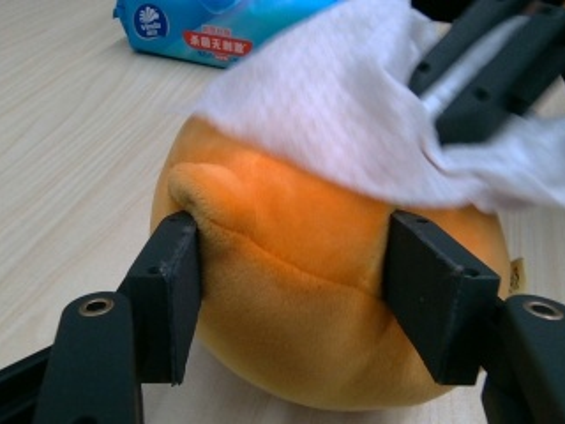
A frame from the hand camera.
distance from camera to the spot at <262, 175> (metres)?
0.089 m.
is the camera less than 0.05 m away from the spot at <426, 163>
No.
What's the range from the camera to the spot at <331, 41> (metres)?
0.114 m.
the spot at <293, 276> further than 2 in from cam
Yes.
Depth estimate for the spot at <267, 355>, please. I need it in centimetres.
9.1 cm.
